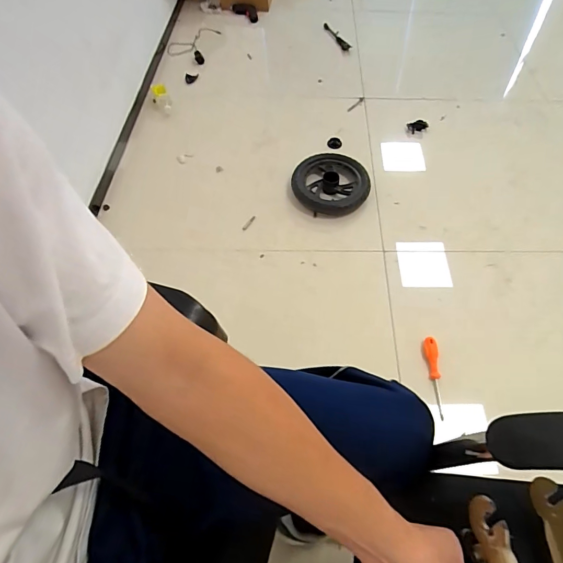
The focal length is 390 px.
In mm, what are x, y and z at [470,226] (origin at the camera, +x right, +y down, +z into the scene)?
(650, -191, 1274)

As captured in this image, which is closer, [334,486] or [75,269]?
[75,269]

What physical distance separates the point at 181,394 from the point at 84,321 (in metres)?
0.094

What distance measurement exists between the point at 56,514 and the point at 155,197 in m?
1.189

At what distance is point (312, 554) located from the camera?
0.854 metres

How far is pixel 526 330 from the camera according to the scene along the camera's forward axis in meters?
1.064

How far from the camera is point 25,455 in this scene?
1.014ft

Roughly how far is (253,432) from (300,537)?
0.569m

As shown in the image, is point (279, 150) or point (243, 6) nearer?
point (279, 150)

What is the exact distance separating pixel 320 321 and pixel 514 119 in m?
1.266

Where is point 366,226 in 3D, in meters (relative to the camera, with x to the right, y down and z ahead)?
(0.283, -0.187, 1.261)

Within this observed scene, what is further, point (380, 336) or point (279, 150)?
point (279, 150)

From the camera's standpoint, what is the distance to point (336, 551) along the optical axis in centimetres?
84.8

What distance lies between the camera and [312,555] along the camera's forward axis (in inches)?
33.59

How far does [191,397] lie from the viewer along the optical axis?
312mm

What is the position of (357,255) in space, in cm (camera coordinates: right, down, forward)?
(24.3, -8.6, 120.5)

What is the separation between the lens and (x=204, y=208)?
4.505 feet

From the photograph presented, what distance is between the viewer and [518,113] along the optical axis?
153.6cm

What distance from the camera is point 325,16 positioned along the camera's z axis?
1.928m

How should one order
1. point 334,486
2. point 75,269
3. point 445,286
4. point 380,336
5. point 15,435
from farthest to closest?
point 445,286 → point 380,336 → point 334,486 → point 15,435 → point 75,269

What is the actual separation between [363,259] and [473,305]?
1.196 feet

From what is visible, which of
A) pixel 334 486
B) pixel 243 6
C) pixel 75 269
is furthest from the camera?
pixel 243 6
